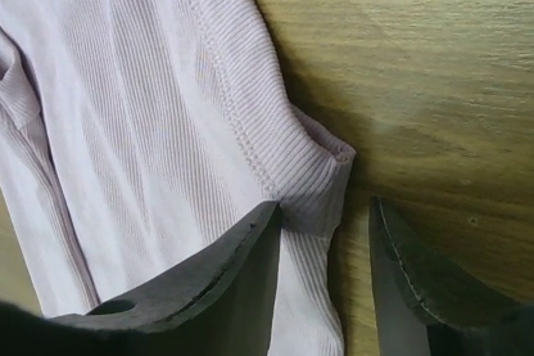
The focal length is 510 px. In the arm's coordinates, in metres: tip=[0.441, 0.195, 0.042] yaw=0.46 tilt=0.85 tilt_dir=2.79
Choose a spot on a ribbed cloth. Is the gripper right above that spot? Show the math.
Ribbed cloth: at (121, 76)
Where the gripper would land: (329, 207)
Offset right in the image: about -0.103 m
Offset up in the image: about 0.031 m
Image right, in the arm's axes = (cos(yaw), sin(yaw)) = (cos(0.46), sin(0.46)) = (0.896, 0.444)
Image up, in the arm's axes = (-sin(yaw), cos(yaw)) = (-0.444, 0.896)
Move = offset right * image right + offset up * image up = -0.103 * (0.896, 0.444) + 0.031 * (-0.444, 0.896) = (-0.106, -0.018) m
Goal = tip + move = (0.441, 0.195) + (-0.106, -0.018) = (0.335, 0.177) m
Distance to move = sqrt((-0.106)^2 + (-0.018)^2) = 0.108 m
Lined up (within 0.02 m)? 0.108 >= 0.02, so no
